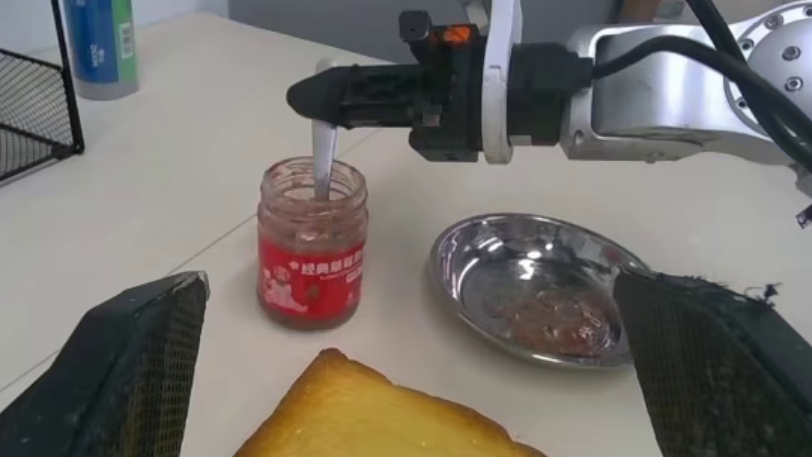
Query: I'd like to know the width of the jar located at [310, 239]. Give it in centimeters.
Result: 5.3 cm or so.
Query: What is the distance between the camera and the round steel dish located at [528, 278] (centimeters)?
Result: It's 37.5 cm away.
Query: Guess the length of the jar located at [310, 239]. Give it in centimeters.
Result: 8.9 cm end to end.
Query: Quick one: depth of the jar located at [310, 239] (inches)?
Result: About 11.4 in.
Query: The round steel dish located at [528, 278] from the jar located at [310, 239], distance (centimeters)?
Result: 15.7 cm or so.
